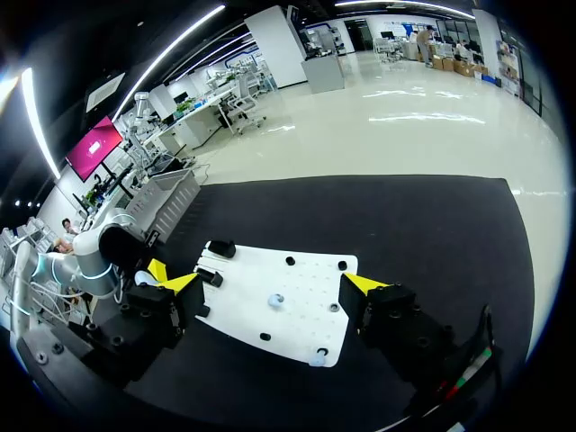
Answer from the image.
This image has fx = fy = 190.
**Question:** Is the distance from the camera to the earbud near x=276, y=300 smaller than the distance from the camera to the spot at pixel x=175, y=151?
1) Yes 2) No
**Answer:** 1

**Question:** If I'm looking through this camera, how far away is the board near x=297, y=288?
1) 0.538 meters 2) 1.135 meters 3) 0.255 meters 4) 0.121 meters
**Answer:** 3

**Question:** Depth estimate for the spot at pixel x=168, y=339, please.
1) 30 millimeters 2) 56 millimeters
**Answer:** 2

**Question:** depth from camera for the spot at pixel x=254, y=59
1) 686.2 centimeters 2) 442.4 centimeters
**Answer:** 2

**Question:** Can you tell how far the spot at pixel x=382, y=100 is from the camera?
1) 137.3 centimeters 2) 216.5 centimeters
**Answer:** 2

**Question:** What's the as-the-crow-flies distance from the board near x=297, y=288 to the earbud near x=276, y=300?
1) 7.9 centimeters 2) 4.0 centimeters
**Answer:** 2

